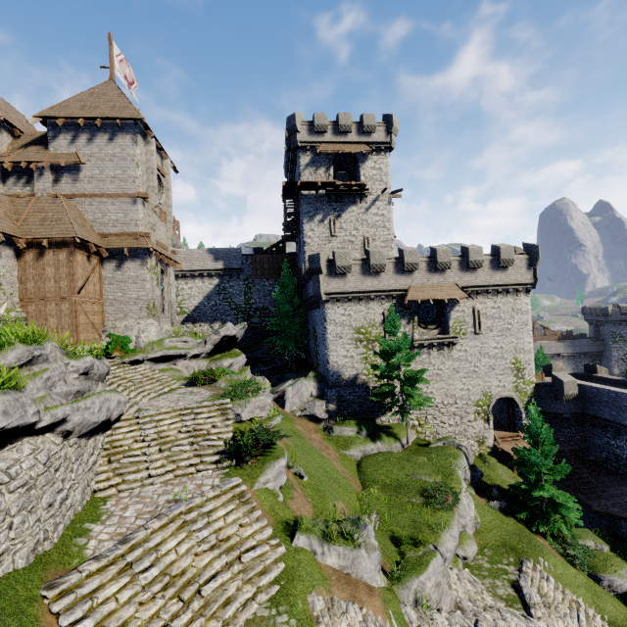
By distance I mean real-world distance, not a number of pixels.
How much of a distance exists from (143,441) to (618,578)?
25.8 metres

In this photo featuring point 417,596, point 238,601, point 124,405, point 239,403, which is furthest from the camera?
point 239,403

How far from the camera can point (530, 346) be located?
29.2 meters

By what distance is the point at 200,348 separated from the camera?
83.1 feet

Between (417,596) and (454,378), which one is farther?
(454,378)

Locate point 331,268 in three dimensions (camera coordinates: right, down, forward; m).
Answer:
(1.55, -3.80, 26.73)

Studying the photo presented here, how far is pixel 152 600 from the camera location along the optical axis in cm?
765

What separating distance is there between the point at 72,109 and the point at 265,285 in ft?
76.5

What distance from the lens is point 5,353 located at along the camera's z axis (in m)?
8.49

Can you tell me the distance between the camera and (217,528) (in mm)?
9641

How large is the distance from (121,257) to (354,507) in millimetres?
21885

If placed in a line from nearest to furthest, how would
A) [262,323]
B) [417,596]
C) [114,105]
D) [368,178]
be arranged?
[417,596] → [114,105] → [368,178] → [262,323]

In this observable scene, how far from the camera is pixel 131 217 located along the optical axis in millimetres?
22234

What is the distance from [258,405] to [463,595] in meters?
12.2

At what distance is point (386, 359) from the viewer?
24.1 meters

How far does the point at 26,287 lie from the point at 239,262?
22.2 m

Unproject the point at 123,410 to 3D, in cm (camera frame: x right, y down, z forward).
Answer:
(-795, 409, 1314)

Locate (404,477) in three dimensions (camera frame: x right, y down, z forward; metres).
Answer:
(5.74, 10.39, 19.84)

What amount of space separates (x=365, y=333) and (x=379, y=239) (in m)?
11.6

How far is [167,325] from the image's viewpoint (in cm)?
2559

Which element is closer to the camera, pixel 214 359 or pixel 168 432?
pixel 168 432

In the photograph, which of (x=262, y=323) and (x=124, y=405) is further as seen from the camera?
(x=262, y=323)

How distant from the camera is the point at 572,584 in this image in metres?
16.2
